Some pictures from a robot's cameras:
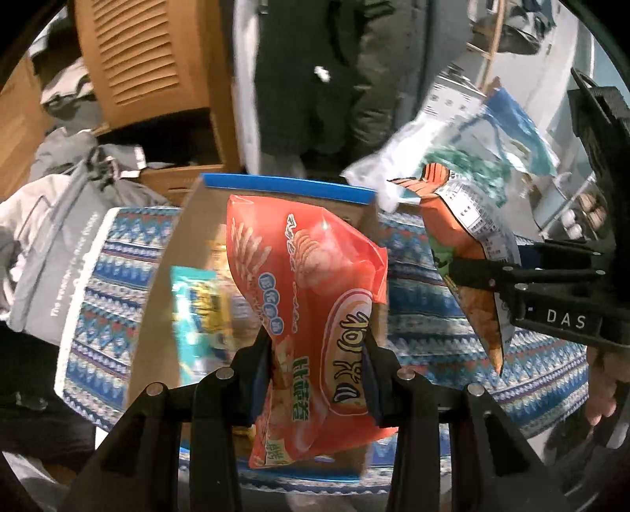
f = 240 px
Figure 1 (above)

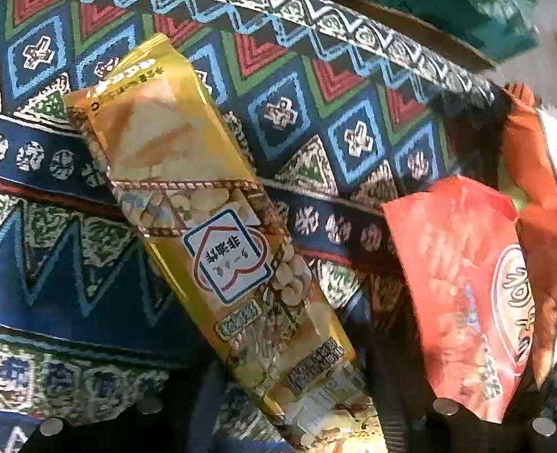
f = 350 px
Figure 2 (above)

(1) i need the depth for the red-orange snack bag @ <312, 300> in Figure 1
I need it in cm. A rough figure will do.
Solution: 11 centimeters
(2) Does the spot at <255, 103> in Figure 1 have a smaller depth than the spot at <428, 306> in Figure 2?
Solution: No
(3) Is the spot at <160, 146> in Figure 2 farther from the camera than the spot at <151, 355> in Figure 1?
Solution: No
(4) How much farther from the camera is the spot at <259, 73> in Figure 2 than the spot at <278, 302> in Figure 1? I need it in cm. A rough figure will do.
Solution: 3 centimeters
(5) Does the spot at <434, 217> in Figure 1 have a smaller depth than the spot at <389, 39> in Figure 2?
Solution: Yes
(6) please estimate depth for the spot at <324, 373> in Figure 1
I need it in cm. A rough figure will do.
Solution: 10 centimeters
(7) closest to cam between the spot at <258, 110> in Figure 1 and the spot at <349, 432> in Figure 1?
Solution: The spot at <349, 432> in Figure 1
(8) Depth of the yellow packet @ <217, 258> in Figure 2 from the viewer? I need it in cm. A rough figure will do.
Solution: 10 centimeters
